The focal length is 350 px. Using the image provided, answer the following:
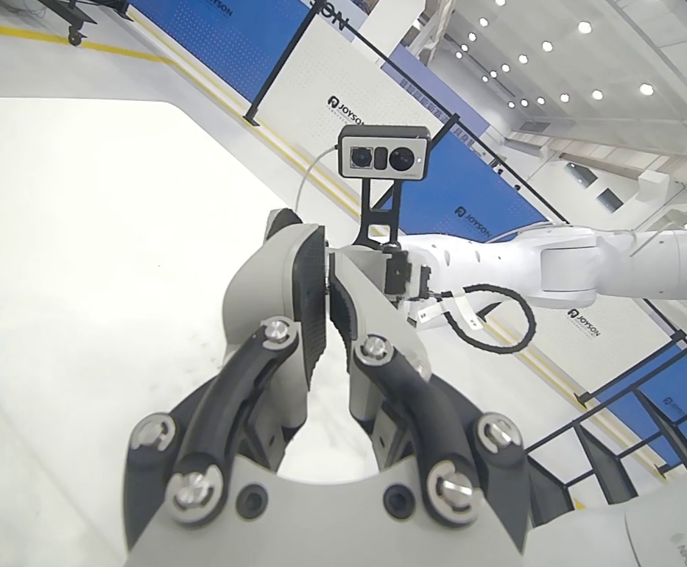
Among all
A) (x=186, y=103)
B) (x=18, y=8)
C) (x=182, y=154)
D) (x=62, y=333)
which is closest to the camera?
(x=62, y=333)

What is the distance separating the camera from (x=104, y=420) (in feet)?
0.816

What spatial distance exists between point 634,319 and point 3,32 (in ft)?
17.836

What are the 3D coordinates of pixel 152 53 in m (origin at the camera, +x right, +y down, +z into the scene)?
(-1.574, -1.892, 2.657)

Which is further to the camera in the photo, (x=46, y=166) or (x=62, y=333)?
(x=46, y=166)

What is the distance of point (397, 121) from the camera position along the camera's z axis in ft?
9.556

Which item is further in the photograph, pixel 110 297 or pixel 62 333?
pixel 110 297

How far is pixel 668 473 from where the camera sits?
4.490 meters

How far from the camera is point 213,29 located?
2784 mm

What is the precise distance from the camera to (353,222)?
10.855 ft

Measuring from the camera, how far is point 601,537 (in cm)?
35.1

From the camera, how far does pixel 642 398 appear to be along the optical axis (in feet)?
5.918

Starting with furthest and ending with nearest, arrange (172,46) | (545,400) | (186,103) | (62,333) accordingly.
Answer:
(545,400) > (172,46) > (186,103) > (62,333)

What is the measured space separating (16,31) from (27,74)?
1.430 feet

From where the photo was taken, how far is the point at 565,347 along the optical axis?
12.979ft

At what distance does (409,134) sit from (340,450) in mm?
331

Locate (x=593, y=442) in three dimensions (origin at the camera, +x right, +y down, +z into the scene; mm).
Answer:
(1367, 875, 1948)

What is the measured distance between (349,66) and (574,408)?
4228 millimetres

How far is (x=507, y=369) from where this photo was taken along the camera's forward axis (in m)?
3.301

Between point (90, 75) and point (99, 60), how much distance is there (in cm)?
29.4

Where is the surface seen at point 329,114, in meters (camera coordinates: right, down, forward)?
(-0.121, -1.484, 2.985)

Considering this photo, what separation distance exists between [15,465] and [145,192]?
33.6 centimetres
